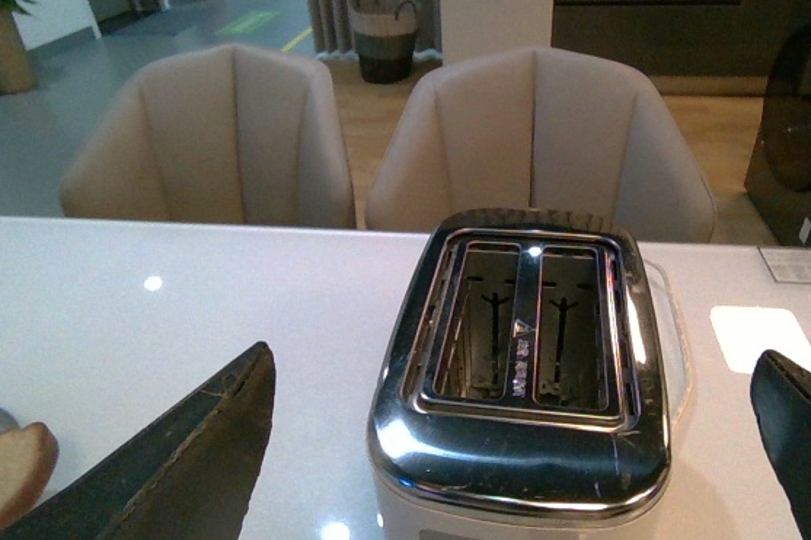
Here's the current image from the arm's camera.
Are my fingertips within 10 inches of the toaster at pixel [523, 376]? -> yes
